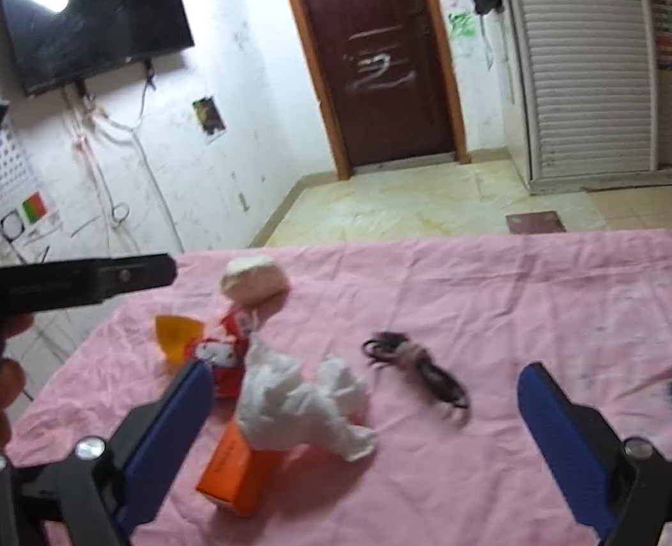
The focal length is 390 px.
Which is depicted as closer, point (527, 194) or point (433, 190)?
point (527, 194)

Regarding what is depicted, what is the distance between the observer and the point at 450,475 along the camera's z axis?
16.5 centimetres

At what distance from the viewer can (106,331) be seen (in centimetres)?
36.4

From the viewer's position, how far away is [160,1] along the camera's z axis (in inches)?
49.38

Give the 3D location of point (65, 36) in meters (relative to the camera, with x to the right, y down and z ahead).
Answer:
(-0.888, -0.739, 0.862)

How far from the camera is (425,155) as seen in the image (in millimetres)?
2559

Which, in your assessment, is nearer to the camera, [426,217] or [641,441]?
[641,441]

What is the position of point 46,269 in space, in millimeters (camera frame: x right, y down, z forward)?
(-120, 0, 130)

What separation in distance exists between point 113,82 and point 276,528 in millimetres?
1531

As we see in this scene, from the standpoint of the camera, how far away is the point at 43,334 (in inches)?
35.13

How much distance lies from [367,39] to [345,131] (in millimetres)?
654

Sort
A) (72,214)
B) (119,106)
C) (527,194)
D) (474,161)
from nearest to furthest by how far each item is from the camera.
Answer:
1. (72,214)
2. (119,106)
3. (527,194)
4. (474,161)

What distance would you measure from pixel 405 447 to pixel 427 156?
102.15 inches

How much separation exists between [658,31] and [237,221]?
8.025 feet

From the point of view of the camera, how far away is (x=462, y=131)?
232.5 centimetres

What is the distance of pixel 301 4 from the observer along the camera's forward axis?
2.08 metres

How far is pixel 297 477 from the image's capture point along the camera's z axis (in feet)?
0.61

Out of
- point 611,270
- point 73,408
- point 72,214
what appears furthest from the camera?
point 72,214

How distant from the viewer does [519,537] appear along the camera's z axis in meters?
0.13

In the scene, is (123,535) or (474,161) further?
(474,161)

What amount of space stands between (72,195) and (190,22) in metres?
1.15

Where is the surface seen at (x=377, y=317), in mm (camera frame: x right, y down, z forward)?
(30, 31, 277)

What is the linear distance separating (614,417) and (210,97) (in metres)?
2.05
